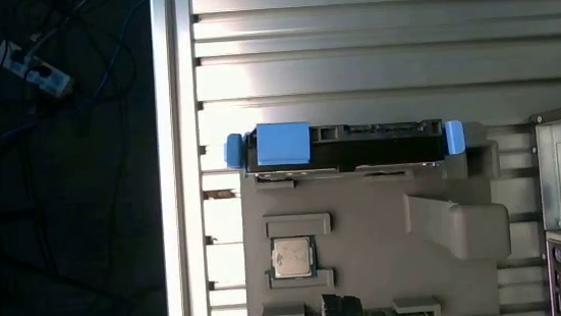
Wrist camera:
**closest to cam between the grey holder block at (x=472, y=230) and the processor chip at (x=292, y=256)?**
the grey holder block

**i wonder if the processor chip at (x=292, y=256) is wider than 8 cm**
nope

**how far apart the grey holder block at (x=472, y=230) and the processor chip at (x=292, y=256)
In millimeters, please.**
169 mm

